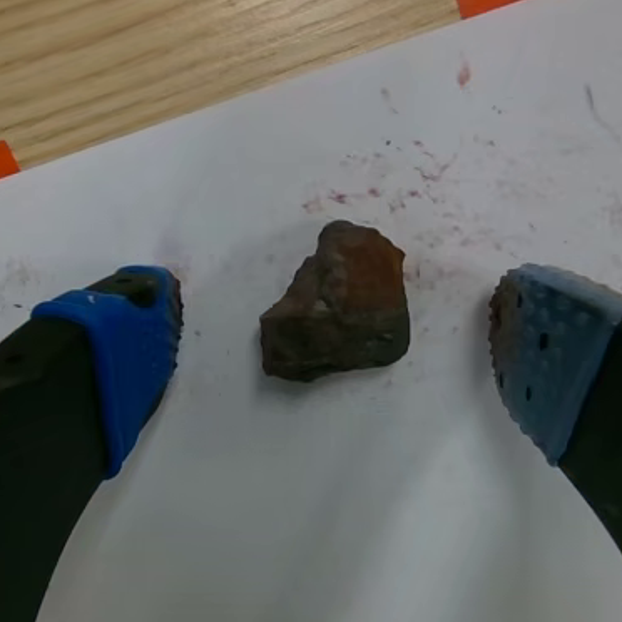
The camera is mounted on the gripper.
Operator: Before I do anything, I need to know how wide the dark reddish-brown rock at 335,321 is.
Robot: Width-wise, the dark reddish-brown rock at 335,321 comes in at 22 millimeters.
Operator: Tell me which of the dark reddish-brown rock at 335,321 and the white paper at 440,550 is more distant from the lens.
Robot: Checking the dark reddish-brown rock at 335,321 against the white paper at 440,550, the farther from the camera turns out to be the white paper.
Operator: I'd like to know the distance between the white paper at 440,550 and the dark reddish-brown rock at 335,321.
Robot: The estimated distance from the dark reddish-brown rock at 335,321 to the white paper at 440,550 is 57 millimeters.
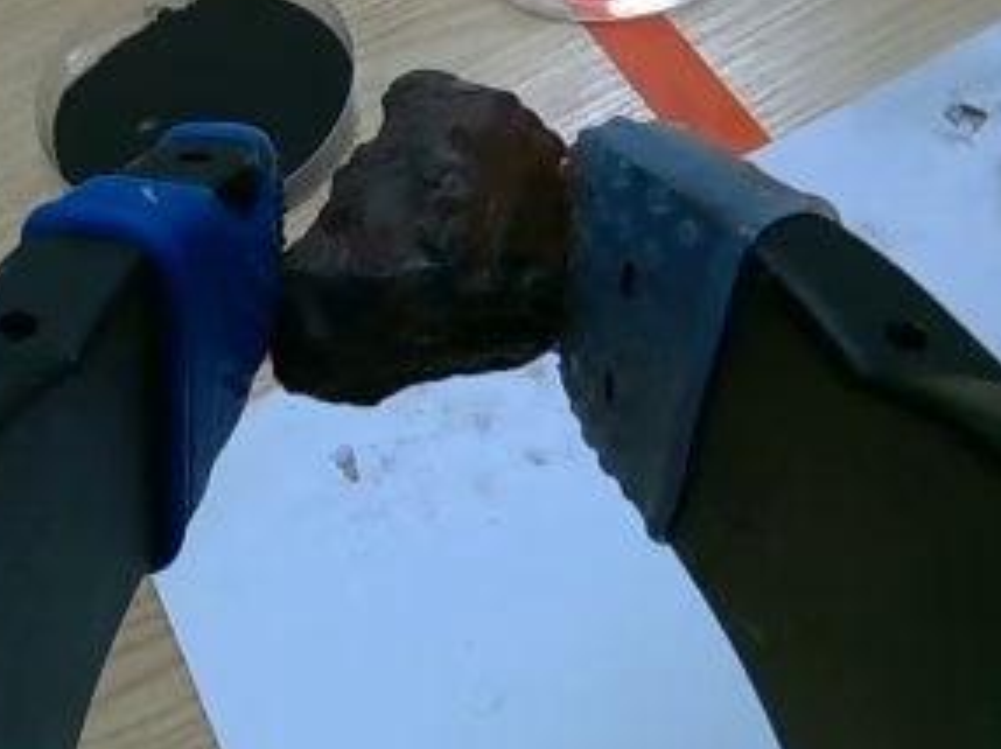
Operator: Before I do anything, I need to know how wide the dark reddish-brown mineral at 421,274 is.
Robot: Width-wise, the dark reddish-brown mineral at 421,274 comes in at 28 millimeters.
